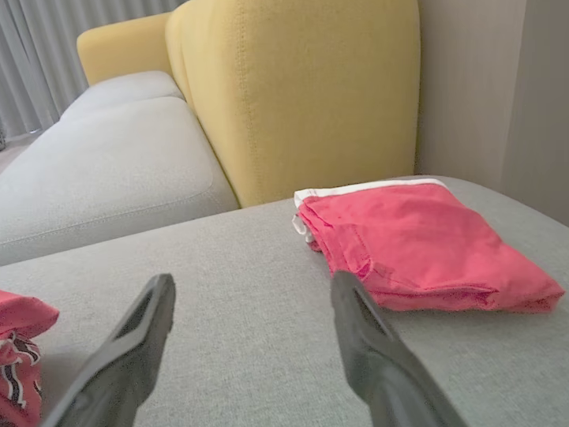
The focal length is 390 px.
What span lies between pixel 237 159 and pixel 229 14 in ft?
0.720

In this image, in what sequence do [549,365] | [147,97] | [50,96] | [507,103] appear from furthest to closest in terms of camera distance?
1. [50,96]
2. [147,97]
3. [507,103]
4. [549,365]

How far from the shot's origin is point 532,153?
58.2 centimetres

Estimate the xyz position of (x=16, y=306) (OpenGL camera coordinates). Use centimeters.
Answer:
(-16.5, -5.7, -21.9)

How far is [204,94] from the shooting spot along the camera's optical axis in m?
0.920

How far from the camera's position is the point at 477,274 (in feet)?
0.941

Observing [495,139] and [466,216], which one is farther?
[495,139]

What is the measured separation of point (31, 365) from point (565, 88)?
0.672m

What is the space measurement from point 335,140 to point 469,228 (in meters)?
0.342

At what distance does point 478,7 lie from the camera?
55.4 cm

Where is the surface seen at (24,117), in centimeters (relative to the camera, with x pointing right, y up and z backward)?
(-236.1, 87.8, -339.9)

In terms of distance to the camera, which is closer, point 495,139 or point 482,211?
point 482,211

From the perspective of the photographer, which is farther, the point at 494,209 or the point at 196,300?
the point at 494,209

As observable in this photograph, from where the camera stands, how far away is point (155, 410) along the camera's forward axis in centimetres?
23.7

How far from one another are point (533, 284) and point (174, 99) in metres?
1.546

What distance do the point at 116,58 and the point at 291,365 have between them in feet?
9.705

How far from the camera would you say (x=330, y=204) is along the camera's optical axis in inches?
14.44

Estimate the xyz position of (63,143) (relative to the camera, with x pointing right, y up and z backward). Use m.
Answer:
(-0.608, 0.195, -1.036)

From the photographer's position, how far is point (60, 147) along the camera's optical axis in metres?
0.990

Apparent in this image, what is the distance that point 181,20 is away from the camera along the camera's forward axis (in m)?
1.526

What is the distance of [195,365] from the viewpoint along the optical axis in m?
0.267

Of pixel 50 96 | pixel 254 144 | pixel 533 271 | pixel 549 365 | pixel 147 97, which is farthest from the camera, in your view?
pixel 50 96

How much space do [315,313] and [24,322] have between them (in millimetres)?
206
